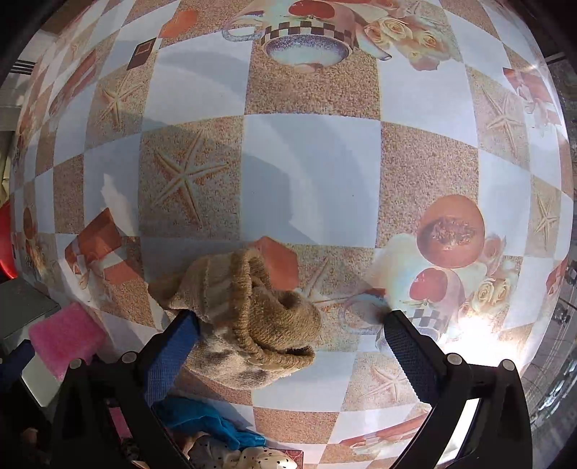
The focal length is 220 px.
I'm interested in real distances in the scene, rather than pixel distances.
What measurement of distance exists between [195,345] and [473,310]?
17.2cm

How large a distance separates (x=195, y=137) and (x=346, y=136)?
7.4 cm

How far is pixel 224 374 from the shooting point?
99 mm

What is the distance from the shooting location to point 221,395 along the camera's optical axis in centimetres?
13.4

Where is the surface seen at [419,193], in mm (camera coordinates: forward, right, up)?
(94, 64, 26)

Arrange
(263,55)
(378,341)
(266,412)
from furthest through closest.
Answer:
(266,412), (378,341), (263,55)

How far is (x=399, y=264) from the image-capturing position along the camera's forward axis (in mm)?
103

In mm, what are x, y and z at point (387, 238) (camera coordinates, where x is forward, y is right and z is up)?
(101, 47, 4)

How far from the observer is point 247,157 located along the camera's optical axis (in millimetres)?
97

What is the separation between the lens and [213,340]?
0.307ft

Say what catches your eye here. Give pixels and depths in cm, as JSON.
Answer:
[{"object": "checkered tablecloth", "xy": [310, 162], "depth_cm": 9.6}, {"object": "crumpled tan knitted sock", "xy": [249, 321], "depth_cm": 8.1}]

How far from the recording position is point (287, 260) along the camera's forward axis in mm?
106

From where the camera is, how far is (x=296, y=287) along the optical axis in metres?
0.109

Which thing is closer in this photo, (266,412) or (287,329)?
(287,329)

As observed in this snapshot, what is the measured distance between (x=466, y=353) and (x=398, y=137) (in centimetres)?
15.9

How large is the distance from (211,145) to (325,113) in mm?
56

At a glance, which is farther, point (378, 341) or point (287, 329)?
point (378, 341)

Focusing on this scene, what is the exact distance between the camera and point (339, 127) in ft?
0.297
